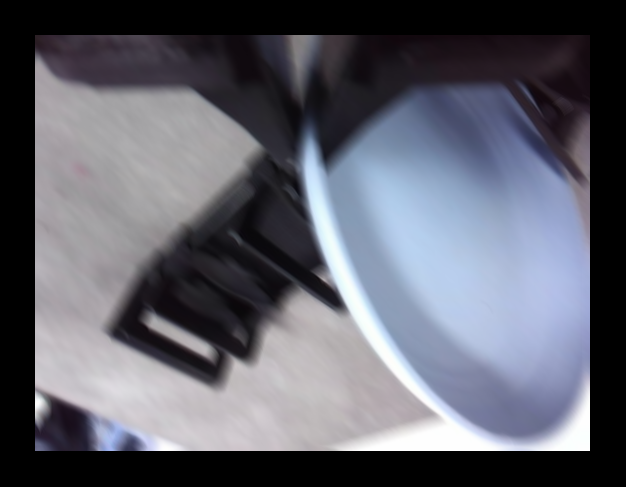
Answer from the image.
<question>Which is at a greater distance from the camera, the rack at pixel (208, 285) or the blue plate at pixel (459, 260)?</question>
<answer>the rack</answer>
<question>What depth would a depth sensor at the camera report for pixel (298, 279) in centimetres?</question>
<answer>27.7cm</answer>
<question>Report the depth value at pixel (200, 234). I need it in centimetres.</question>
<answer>32.9cm</answer>
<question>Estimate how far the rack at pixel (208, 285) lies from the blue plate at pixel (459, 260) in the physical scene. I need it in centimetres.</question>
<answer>25.1cm</answer>
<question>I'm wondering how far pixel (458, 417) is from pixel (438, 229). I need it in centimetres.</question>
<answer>8.0cm</answer>
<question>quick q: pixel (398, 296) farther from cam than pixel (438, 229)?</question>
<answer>no</answer>
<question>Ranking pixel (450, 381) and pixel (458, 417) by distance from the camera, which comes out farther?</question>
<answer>pixel (450, 381)</answer>
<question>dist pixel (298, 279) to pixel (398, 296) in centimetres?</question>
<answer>13.8cm</answer>
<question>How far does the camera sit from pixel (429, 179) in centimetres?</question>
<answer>17.2cm</answer>
